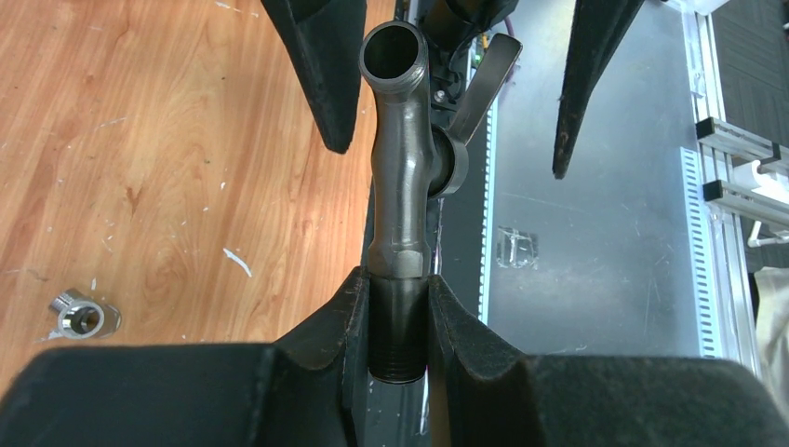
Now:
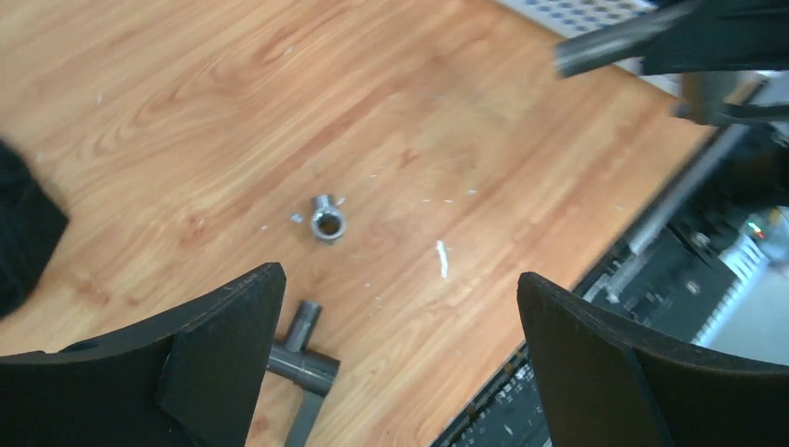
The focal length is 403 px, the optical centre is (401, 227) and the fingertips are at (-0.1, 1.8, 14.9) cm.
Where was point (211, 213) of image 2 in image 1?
out of view
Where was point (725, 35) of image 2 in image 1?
out of view
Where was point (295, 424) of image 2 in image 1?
out of view
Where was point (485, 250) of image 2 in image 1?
[273, 227]
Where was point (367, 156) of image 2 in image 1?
[89, 223]
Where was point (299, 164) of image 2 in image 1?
[12, 281]
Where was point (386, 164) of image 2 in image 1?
[115, 217]
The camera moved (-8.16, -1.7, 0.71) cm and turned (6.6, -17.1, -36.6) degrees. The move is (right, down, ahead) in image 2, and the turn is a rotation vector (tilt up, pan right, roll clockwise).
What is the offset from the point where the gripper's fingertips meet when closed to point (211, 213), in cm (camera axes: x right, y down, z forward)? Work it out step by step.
Same point in image 1: out of view, so can't triangulate
Estimated depth ≈ 33.9 cm
Right of the camera = (x - centre x) · depth / focal length = (211 - 401) · 33.9 / 403 = -16.0 cm
Down from the camera = (y - centre y) · depth / focal length = (213 - 227) · 33.9 / 403 = -1.2 cm
Offset = (right, down, depth) - fingertips = (-16.0, -1.2, 33.9) - (-0.1, 1.8, 14.9) = (-15.9, -3.0, 19.0) cm
Would the fingertips close on that exact spot? no
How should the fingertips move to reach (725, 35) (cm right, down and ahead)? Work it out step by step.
Same point in image 1: out of view, so can't triangulate
Estimated depth ≈ 17.5 cm
Right of the camera ≈ 14.3 cm
Down from the camera ≈ -8.4 cm
Offset = (right, down, depth) - fingertips = (14.3, -8.4, 17.5) - (-0.1, 1.8, 14.9) = (14.4, -10.2, 2.6) cm
Would the fingertips close on that exact spot? no
